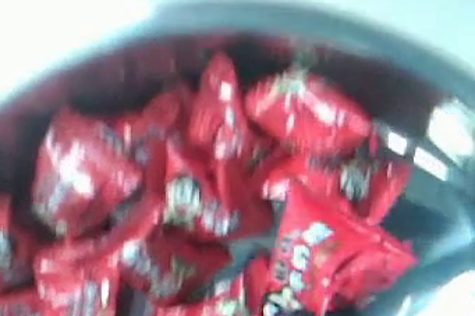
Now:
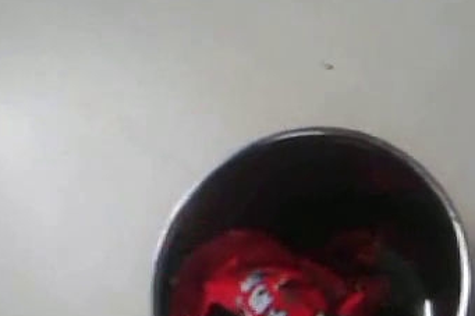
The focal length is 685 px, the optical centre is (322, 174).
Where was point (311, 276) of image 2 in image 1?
moved
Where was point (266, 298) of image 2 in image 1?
moved
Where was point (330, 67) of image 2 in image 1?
out of view
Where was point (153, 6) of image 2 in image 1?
out of view
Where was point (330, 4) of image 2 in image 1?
out of view
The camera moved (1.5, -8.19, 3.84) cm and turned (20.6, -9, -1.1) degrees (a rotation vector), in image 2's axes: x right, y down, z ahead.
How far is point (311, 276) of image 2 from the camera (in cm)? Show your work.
Match in image 1: it moved, so can't triangulate
Depth ≈ 11.6 cm
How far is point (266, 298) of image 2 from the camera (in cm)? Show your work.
Match in image 1: it moved, so can't triangulate
Depth ≈ 11.1 cm
